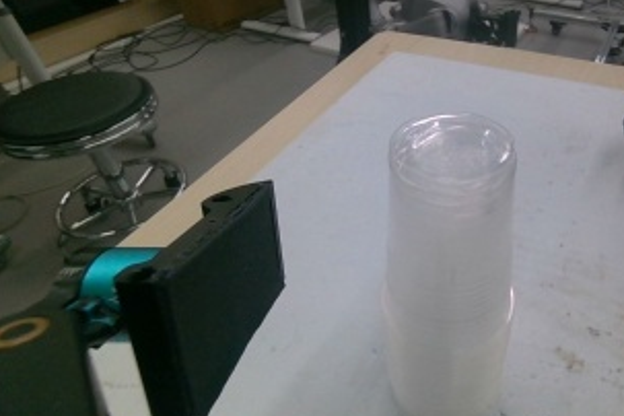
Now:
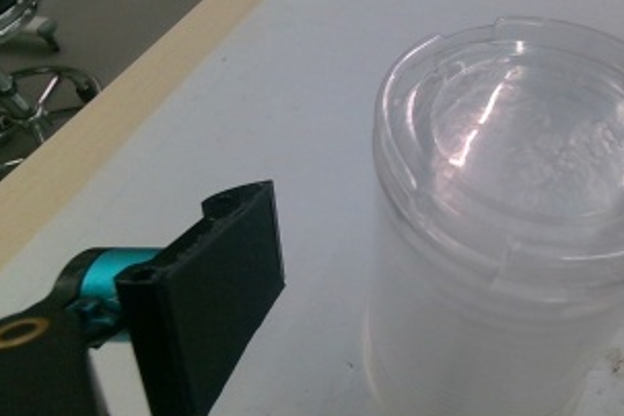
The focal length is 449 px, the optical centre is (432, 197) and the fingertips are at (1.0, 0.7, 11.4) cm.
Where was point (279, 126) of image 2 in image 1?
[334, 194]
